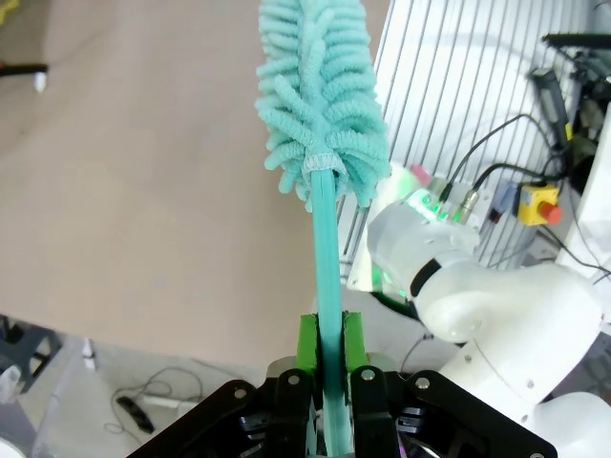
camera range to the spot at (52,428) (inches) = 73
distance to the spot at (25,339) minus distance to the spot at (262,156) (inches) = 32
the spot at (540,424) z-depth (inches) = 11
